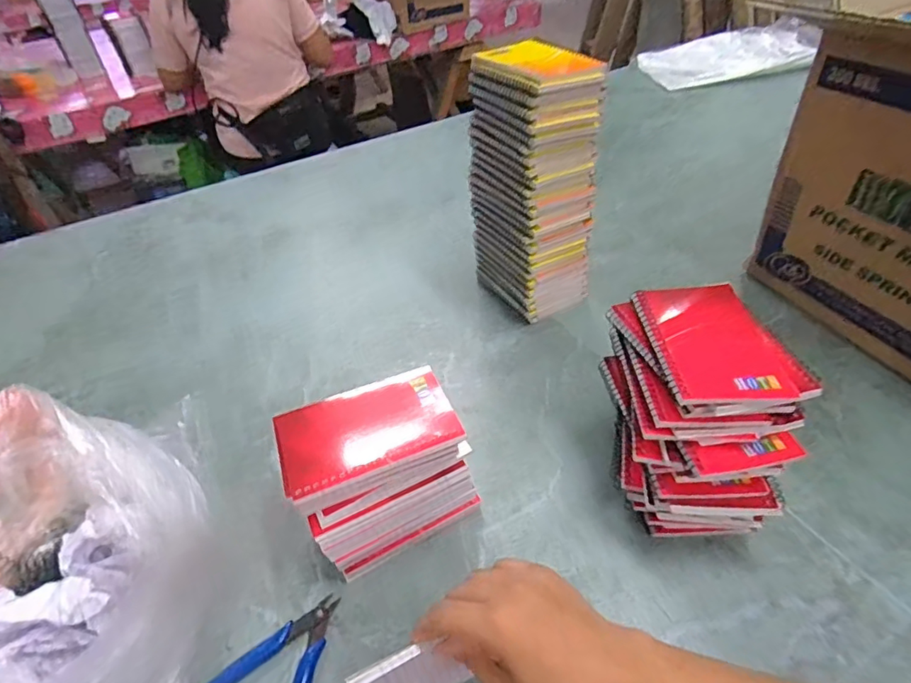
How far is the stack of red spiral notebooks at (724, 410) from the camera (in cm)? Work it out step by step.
Opposite edges: (710, 285), (710, 535)
Real size ≈ 20.8 cm
Size in the image = 535 - 285 = 250 px
Focal length ≈ 530 px
Depth = focal length · real size / size in the image = 530 · 20.8 / 250 = 44.1 cm
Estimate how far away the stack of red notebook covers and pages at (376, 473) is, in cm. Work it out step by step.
Opposite edges: (290, 502), (455, 410)
Real size ≈ 16.0 cm
Size in the image = √((455 - 290)² + (502 - 410)²) = 189 px
Depth = focal length · real size / size in the image = 530 · 16.0 / 189 = 44.9 cm
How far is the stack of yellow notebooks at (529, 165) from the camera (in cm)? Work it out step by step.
Opposite edges: (536, 39), (536, 322)
Real size ≈ 33.5 cm
Size in the image = 322 - 39 = 283 px
Depth = focal length · real size / size in the image = 530 · 33.5 / 283 = 62.7 cm
